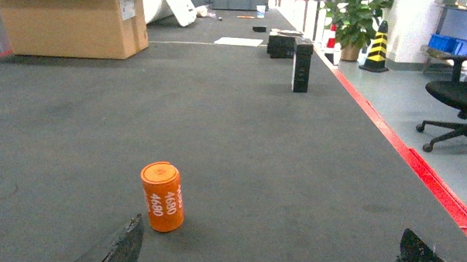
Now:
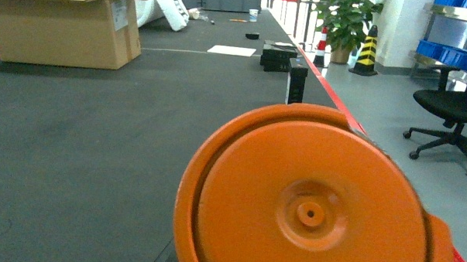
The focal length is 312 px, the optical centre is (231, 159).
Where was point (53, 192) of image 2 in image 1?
[59, 161]
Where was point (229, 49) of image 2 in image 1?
[236, 40]
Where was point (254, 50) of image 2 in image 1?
[261, 41]
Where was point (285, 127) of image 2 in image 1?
moved
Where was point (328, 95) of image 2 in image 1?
[338, 80]
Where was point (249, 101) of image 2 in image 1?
[256, 83]
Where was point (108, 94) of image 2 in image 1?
[115, 80]
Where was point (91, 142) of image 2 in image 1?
[98, 119]
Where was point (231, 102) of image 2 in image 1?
[237, 84]
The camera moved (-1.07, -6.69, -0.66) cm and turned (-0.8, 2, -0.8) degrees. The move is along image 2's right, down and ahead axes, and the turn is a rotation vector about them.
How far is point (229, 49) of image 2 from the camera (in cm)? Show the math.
Match in image 1: (236, 40)
Lens distortion: small
Corrected for the turn = (236, 40) rotated by (0.8, -2, 0.8) degrees = (227, 35)
Parallax in y = 35 - 49 = -14 px
Pixels from centre = 35 - 159 = -124 px
Depth = (focal length × move down - pixels from centre × move ahead) / parallax = (312 × (-6.69) - (-124) × (-0.66)) / (-14) = (-2087.28 - 81.84) / (-14) = -2169.12 / (-14) = 154.9 cm
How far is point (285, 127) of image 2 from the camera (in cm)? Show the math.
Match in image 1: it moved, so can't triangulate
Estimated depth ≈ 6.8 cm
